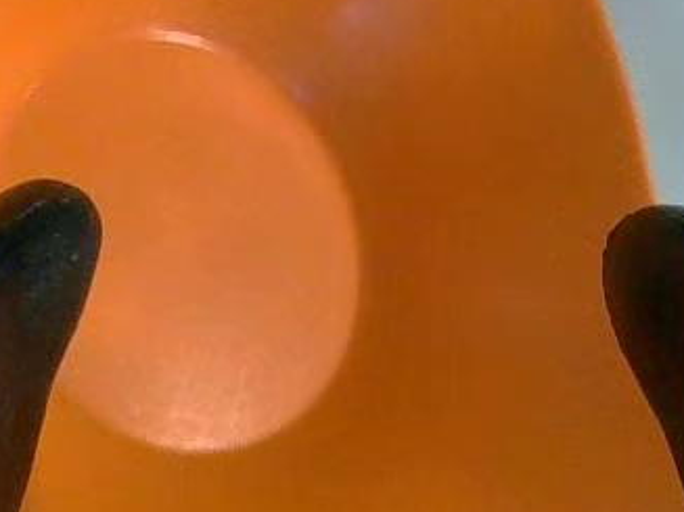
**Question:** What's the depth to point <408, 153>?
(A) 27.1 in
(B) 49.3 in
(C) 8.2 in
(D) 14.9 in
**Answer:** (C) 8.2 in

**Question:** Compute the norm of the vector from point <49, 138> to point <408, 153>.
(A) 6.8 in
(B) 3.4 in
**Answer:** (B) 3.4 in

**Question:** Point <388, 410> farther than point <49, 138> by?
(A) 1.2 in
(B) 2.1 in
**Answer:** (A) 1.2 in

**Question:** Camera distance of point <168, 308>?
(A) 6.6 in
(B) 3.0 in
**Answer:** (A) 6.6 in

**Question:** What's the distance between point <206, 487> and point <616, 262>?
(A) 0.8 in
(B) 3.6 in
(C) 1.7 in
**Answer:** (B) 3.6 in

